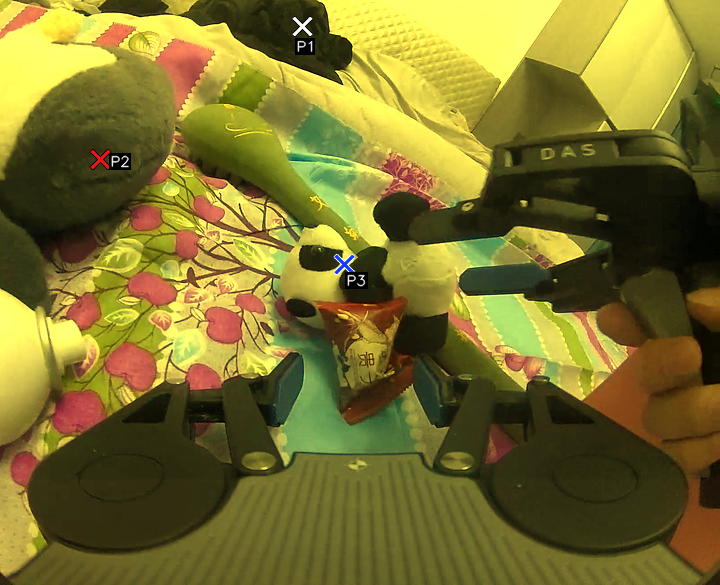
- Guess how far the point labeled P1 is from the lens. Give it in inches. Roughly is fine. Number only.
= 24
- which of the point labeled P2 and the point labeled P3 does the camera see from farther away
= point labeled P3
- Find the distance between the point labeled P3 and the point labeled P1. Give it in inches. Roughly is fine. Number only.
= 29
